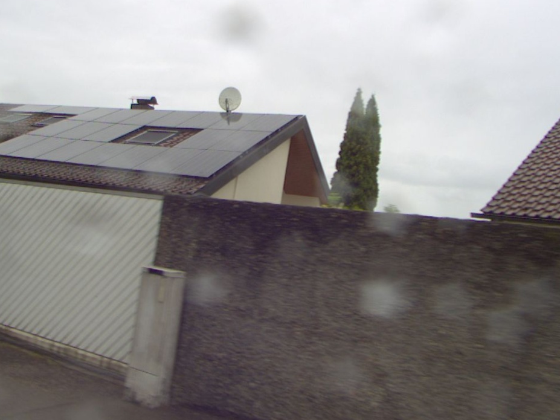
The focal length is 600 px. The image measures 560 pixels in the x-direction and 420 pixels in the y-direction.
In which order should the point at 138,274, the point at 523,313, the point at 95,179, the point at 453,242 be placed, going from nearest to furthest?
the point at 523,313
the point at 453,242
the point at 138,274
the point at 95,179

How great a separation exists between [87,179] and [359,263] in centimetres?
1131

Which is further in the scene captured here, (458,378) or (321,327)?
(321,327)

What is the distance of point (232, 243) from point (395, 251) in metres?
1.42

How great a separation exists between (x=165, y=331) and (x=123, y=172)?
1046 cm

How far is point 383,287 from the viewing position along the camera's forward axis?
14.5 ft

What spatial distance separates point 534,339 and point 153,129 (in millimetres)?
16182

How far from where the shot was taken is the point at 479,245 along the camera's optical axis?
4.13 meters

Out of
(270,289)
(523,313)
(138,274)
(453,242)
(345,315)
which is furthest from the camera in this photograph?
(138,274)

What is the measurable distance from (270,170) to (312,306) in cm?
1321

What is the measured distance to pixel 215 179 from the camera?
45.7 feet

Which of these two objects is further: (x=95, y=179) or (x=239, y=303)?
(x=95, y=179)

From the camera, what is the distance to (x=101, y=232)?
20.5 feet

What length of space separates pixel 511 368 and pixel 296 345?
5.08 feet

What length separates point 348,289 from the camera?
4.56 m

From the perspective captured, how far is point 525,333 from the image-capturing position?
394 centimetres

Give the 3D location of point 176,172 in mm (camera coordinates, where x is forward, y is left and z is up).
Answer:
(14370, 2537, 873)

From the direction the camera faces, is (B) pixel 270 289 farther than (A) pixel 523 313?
Yes

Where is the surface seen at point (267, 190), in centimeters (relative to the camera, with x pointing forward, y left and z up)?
(1775, 40, 53)

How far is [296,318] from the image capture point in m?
4.69

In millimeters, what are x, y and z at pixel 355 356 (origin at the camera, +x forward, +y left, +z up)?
(4410, -550, -1041)

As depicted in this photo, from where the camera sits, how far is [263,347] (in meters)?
4.78

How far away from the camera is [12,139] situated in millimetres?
18625
